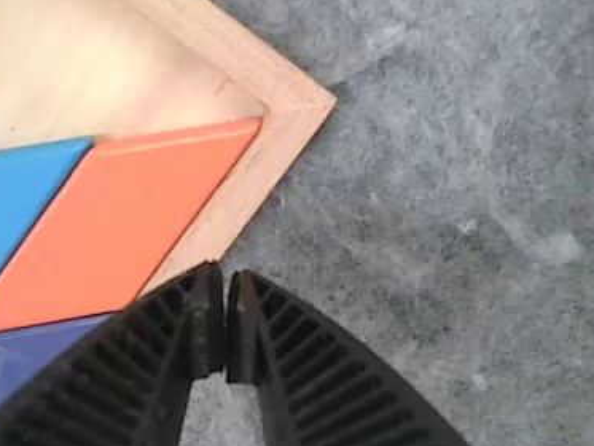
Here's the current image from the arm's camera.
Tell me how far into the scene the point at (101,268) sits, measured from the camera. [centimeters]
14.9 centimeters
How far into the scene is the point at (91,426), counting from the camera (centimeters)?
9.2 centimeters
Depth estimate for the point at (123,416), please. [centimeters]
9.5 centimeters
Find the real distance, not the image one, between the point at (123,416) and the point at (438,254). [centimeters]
9.6 centimeters
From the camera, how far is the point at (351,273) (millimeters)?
168 millimeters
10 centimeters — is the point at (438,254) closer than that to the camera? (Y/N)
N
